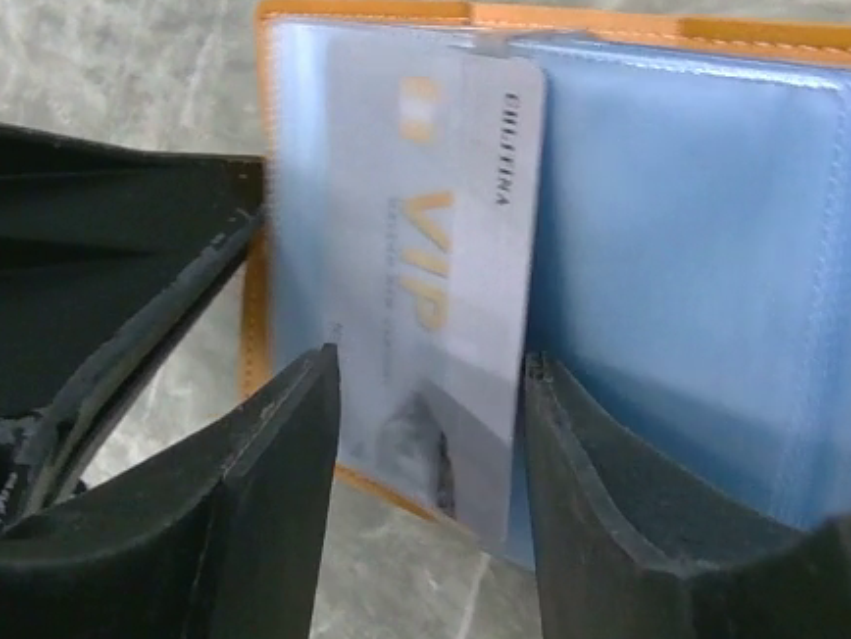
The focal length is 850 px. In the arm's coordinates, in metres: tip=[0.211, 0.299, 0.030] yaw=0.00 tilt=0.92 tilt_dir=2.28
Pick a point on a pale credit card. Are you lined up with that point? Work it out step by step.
Pale credit card: at (436, 106)
Spot straight below the gripper: (445, 360)
Error right in the picture ≈ -0.002 m
Error up in the picture ≈ 0.044 m
Picture right, in the arm's axes = (cos(yaw), sin(yaw)) = (cos(0.00), sin(0.00)) = (1.000, 0.000)
Picture up, in the arm's axes = (-sin(yaw), cos(yaw)) = (0.000, 1.000)
Move = error right × picture right + error up × picture up = -0.002 × (1.000, 0.000) + 0.044 × (0.000, 1.000) = (-0.002, 0.044) m
New position = tip + move = (0.211, 0.299) + (-0.002, 0.044) = (0.209, 0.343) m
Distance to move = √((-0.002)² + 0.044²) = 0.044 m
Lined up (within 0.02 m)? 0.044 ≥ 0.02, so no
